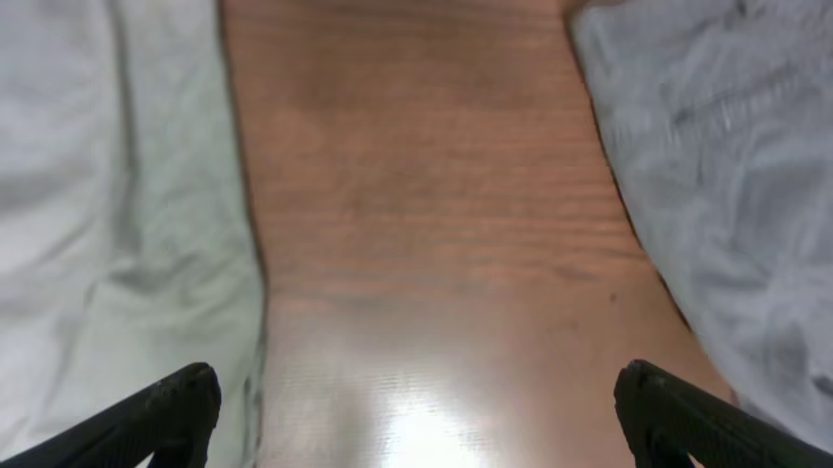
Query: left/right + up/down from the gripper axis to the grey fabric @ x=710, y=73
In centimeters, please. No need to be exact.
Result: right: 23 cm, up: 4 cm
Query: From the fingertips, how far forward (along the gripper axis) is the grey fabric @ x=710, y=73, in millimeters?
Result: 290 mm
